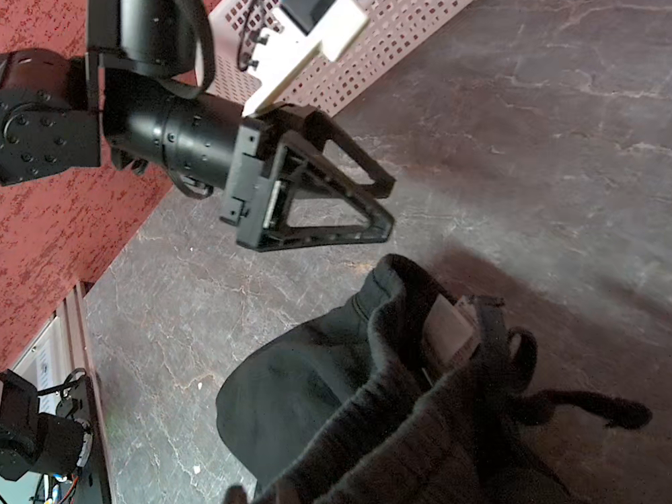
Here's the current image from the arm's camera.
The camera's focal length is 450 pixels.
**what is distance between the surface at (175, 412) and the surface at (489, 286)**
33.9 cm.

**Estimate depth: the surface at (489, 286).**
36.2 cm.

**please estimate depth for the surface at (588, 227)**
34.6 cm.

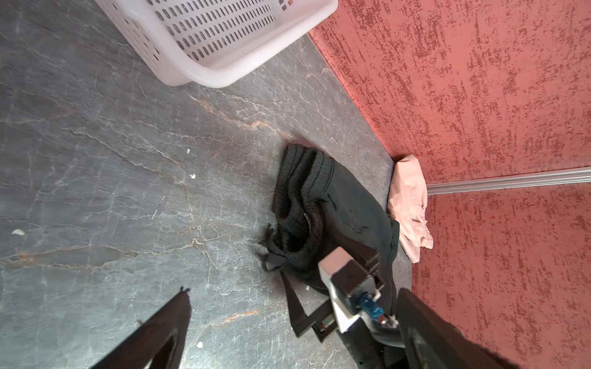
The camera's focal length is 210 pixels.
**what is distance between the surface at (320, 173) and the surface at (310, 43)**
30.5 cm.

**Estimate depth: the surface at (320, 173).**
35.4 cm.

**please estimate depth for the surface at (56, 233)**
17.0 cm.

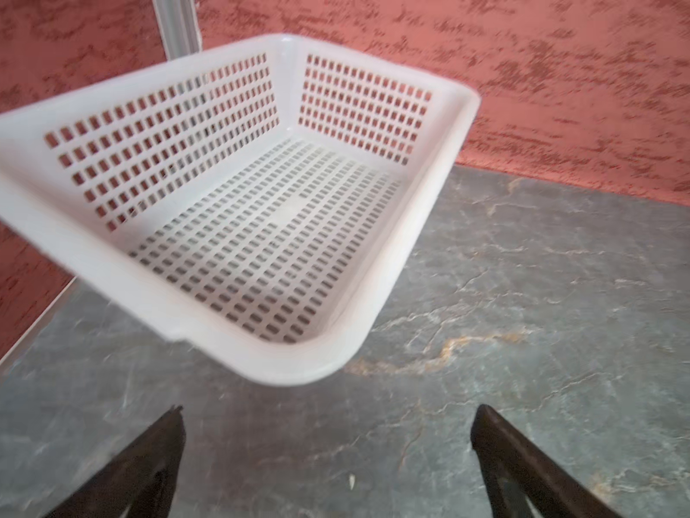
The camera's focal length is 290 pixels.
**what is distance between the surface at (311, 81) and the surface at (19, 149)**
29.5 cm.

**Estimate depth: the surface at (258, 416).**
18.8 cm.

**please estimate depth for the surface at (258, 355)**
10.6 cm.

